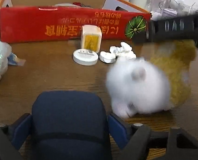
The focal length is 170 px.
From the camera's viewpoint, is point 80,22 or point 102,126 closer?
point 102,126

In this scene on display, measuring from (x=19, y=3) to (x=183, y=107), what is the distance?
48.7 centimetres

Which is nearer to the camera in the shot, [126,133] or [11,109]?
[126,133]

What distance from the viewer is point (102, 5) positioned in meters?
0.548

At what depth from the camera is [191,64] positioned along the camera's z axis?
0.365 meters

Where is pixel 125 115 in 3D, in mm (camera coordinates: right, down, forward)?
(30, 39, 190)

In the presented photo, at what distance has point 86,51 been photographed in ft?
0.942

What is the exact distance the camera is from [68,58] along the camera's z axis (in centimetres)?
28.1

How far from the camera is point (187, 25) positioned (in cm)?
14.4

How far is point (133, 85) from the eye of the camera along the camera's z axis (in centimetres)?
17.3

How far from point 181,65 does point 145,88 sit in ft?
0.161

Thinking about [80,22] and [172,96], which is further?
[80,22]

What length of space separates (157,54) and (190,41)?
0.041 metres

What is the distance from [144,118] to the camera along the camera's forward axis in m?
0.201

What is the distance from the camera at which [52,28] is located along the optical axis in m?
0.302

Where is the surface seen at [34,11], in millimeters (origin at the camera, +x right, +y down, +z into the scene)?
(-109, -118, 267)

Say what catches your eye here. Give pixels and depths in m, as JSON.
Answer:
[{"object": "round white lid", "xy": [85, 57], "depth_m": 0.273}, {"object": "plush toy", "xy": [149, 84], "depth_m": 0.170}, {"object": "dark navy case", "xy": [70, 124], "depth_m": 0.127}, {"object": "small yellow-and-cream cube box", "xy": [91, 37], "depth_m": 0.287}, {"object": "red cardboard box", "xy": [73, 24], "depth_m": 0.313}]
